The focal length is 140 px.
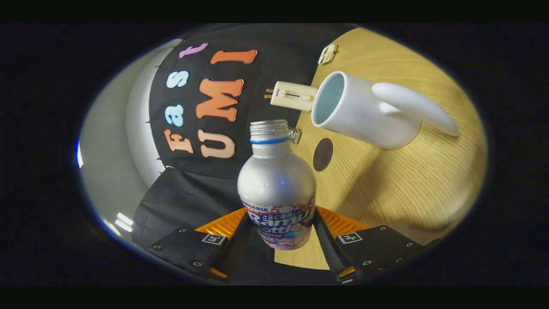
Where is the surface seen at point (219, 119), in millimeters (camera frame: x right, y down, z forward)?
(-410, -332, 889)

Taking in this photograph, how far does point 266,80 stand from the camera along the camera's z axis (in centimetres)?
68.8

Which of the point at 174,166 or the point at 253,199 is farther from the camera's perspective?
the point at 174,166

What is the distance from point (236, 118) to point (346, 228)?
0.947 meters

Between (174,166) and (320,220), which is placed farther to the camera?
(174,166)

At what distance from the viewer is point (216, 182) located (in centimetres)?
129.9

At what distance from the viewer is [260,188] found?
9.5cm

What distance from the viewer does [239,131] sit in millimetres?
963

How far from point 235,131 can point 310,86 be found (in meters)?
0.682

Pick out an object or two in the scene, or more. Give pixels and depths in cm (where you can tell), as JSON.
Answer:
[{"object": "white cup", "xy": [365, 111]}, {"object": "silver bottle", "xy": [276, 180], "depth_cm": 9.5}, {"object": "wooden table", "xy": [407, 184]}, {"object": "dark round coaster", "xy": [322, 154]}]

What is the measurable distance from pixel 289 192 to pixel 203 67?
98.1 centimetres

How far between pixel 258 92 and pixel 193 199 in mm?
1202

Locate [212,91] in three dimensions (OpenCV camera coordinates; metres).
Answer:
(-0.423, -0.508, 0.732)

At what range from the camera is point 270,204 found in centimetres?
9.5

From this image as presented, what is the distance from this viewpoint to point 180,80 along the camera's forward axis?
638 millimetres

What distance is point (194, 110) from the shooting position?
32.54 inches

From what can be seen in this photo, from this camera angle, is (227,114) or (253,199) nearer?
(253,199)

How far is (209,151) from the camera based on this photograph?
111.5cm
